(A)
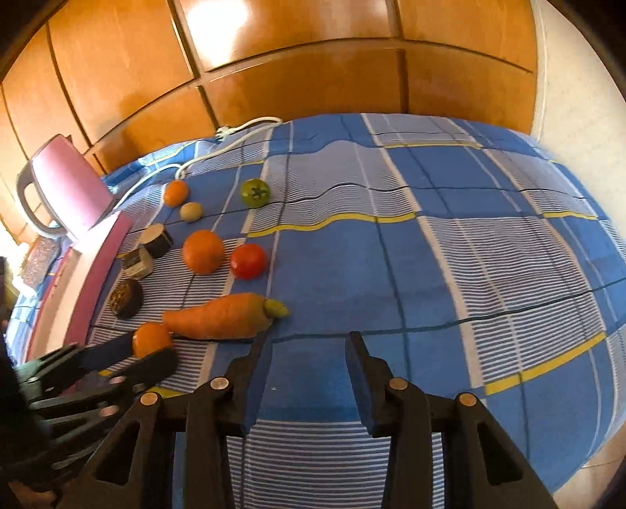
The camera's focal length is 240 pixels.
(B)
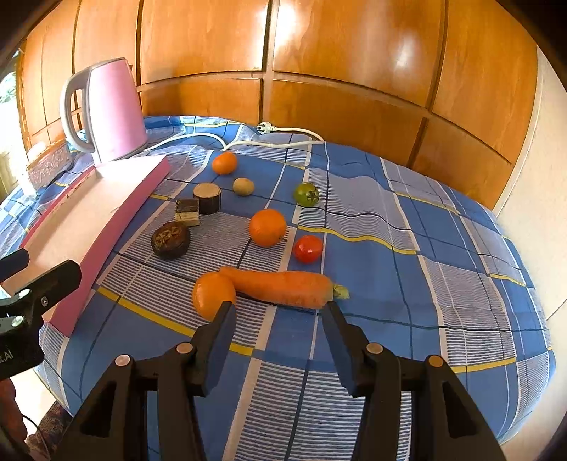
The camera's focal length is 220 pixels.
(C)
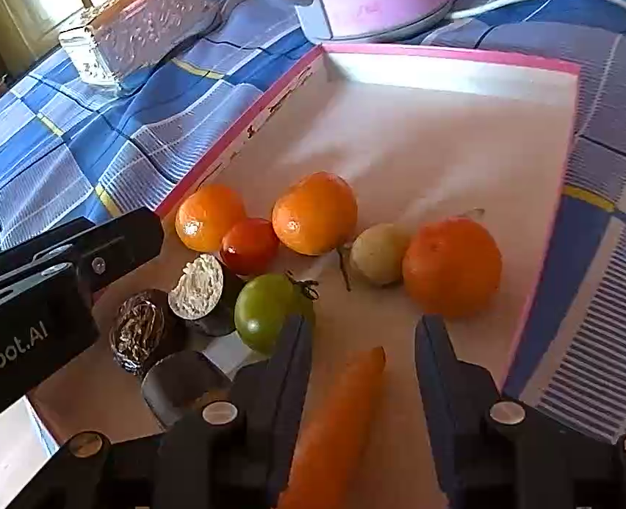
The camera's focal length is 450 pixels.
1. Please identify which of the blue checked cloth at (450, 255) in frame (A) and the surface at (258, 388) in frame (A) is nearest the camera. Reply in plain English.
When the blue checked cloth at (450, 255) in frame (A) and the surface at (258, 388) in frame (A) are compared by distance to the camera, the closer is the surface at (258, 388) in frame (A).
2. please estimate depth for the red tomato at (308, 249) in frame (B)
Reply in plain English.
Along the camera's viewing axis, the red tomato at (308, 249) in frame (B) is 8.1 in out.
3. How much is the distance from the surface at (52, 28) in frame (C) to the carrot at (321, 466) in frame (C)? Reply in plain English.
A straight line from the surface at (52, 28) in frame (C) to the carrot at (321, 466) in frame (C) would be 173.1 in long.
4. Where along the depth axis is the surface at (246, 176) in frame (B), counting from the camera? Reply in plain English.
Seen from the camera, the surface at (246, 176) in frame (B) lies at a depth of 13.0 in.
